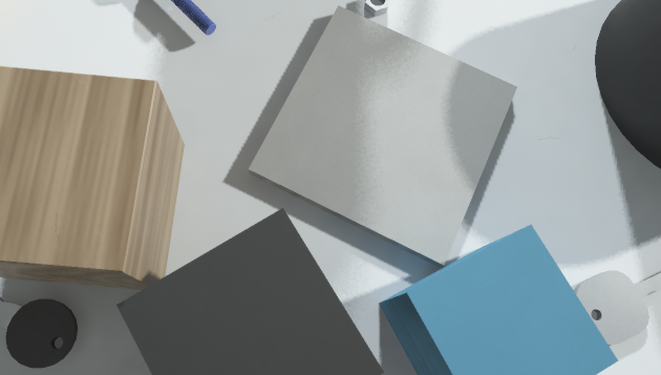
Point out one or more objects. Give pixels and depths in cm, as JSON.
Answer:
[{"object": "block", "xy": [250, 333], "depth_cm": 14.9}, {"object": "cube", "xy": [499, 330], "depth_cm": 16.4}, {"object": "key", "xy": [19, 320], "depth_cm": 18.8}, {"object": "tile", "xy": [385, 134], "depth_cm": 21.8}]

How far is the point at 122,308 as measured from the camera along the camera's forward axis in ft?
0.482

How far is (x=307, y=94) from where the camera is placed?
21.9cm

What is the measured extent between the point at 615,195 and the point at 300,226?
0.409ft

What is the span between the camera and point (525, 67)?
23.9cm

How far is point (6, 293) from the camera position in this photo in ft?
0.634

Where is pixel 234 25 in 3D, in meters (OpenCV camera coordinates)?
(-0.040, -0.068, 0.231)

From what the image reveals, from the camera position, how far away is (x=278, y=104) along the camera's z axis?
223 mm

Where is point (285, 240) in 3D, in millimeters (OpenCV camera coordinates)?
(-13, 15, 157)

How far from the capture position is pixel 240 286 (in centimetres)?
15.2

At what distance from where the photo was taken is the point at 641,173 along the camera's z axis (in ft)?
0.759

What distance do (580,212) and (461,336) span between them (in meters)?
0.092

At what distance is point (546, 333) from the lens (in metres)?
0.165
